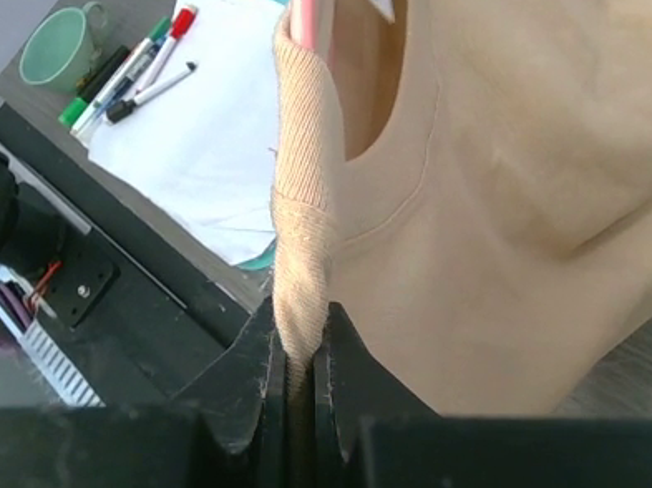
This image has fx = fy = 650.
Work out which of pixel (125, 62) and pixel (183, 200) is closer to the camera. pixel (183, 200)
Would you say pixel (128, 332) or pixel (598, 301) is farther from the camera? pixel (128, 332)
Tell me how far into the scene pixel (644, 224) sits, measured from the camera. 37.6 centimetres
Work out how far pixel (598, 301) is from pixel (644, 224). 5.7 centimetres
Is pixel (553, 437) farther from the camera than pixel (632, 78), or is it the other way around? pixel (632, 78)
What's the length of the vector from pixel (183, 200) to pixel (553, 437)? 56.6 centimetres
